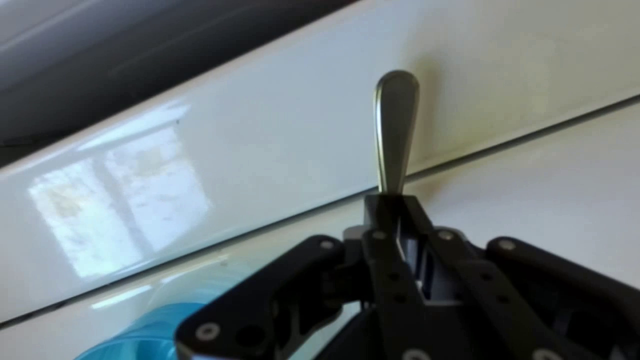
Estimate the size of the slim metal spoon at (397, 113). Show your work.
Actual span: about 5.4 cm
Opposite edges: (397, 70), (397, 194)
Span in pixels = 194 - 70 = 124 px
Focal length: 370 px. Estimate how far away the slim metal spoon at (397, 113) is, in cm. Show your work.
Depth = focal length * actual span / span in pixels = 370 * 5.4 / 124 = 16.1 cm
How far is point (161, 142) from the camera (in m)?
0.186
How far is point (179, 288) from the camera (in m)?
0.212
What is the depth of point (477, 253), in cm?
12.4
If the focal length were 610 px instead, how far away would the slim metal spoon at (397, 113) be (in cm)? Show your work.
Depth = focal length * actual span / span in pixels = 610 * 5.4 / 124 = 26.6 cm
